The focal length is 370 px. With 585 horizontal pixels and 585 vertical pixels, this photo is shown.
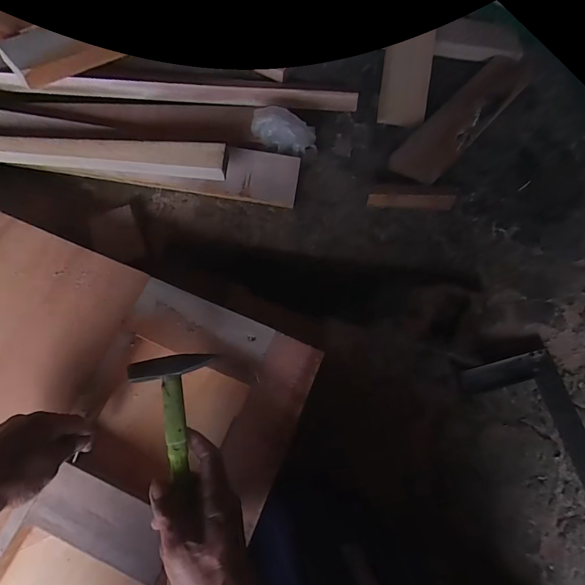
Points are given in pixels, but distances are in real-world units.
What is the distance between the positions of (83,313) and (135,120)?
14.92 inches

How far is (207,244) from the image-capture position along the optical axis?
1.955ft

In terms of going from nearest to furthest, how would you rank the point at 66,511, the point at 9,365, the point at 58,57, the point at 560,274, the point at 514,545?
the point at 66,511 < the point at 9,365 < the point at 514,545 < the point at 58,57 < the point at 560,274

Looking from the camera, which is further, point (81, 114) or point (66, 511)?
point (81, 114)

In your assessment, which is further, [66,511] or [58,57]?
[58,57]

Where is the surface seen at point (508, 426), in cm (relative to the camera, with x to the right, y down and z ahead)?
(31.5, 19.5, 54.0)

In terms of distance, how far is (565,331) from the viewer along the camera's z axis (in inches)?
23.36

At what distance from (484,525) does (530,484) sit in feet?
0.285

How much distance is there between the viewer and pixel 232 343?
47.8 centimetres

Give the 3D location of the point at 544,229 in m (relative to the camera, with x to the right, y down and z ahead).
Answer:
(0.451, -0.113, 0.663)

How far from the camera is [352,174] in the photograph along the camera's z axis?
65.4 cm

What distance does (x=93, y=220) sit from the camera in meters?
0.579

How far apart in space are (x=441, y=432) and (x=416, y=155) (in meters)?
0.453

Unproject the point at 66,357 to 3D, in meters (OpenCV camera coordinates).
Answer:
(-0.284, 0.082, 0.466)

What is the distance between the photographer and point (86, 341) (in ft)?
1.556

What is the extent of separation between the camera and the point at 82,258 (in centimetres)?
50.4

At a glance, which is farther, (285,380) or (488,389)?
(488,389)

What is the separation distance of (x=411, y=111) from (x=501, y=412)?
0.525 m

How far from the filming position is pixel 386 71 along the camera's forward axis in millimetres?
660

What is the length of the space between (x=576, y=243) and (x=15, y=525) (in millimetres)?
918

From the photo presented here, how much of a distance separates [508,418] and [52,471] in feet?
1.904

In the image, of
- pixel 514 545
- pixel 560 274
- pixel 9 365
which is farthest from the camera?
pixel 560 274

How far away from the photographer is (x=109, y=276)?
0.501m
